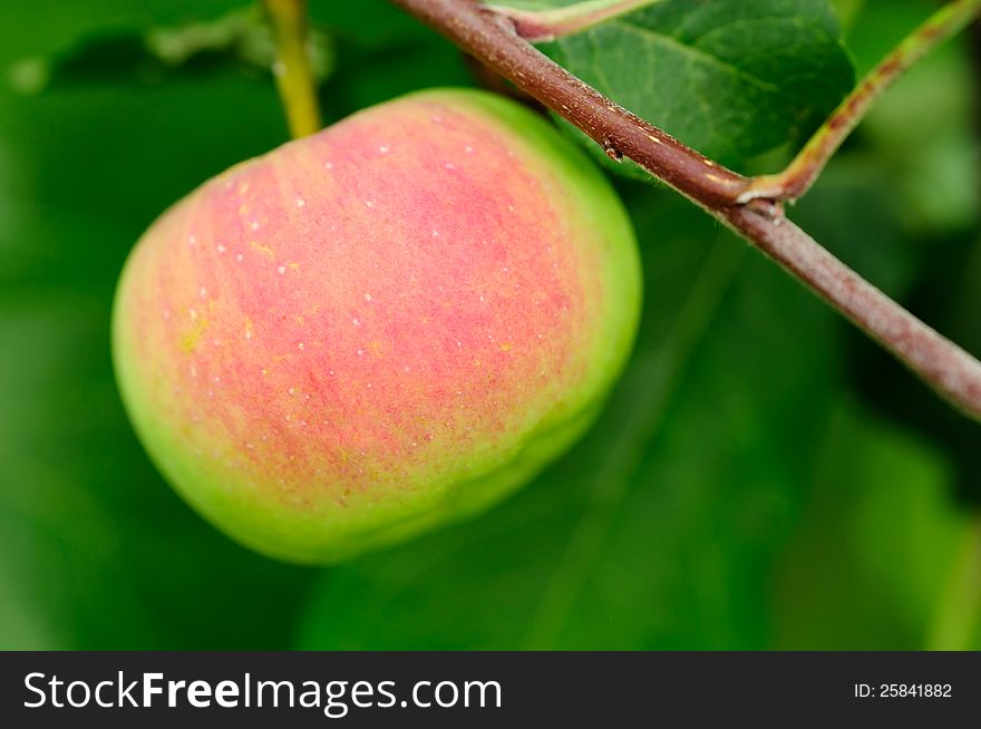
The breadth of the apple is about 7.2 cm.
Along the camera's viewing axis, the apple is 21.6 cm out.
